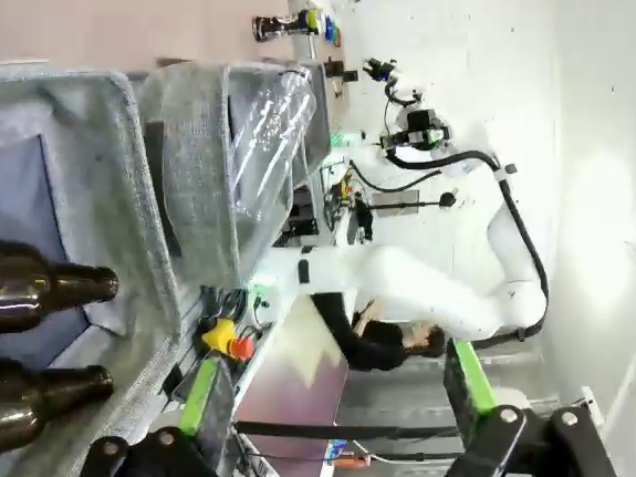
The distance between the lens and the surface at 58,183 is 10.0 inches.
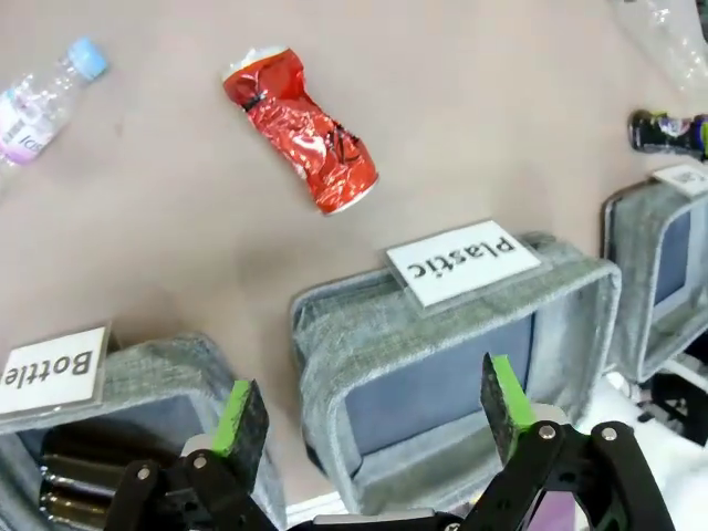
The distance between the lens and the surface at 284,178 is 11.7 inches.
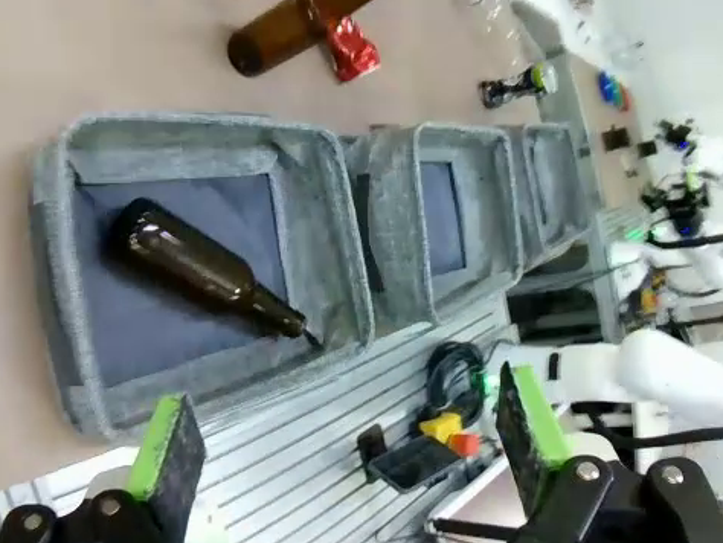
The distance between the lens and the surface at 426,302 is 22.5 inches.
